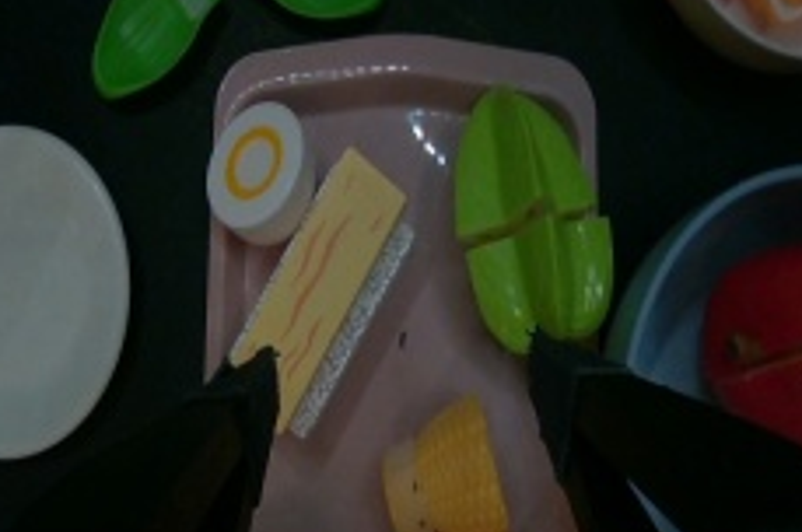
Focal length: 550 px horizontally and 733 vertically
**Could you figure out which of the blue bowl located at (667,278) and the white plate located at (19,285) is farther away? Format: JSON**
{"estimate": "white plate"}

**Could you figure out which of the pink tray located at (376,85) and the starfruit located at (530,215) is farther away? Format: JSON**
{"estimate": "pink tray"}

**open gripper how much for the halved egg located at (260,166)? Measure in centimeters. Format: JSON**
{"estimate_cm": 4.1}

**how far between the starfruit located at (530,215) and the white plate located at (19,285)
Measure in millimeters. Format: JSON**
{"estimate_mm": 218}

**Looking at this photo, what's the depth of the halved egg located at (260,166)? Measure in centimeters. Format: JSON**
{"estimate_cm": 21.1}

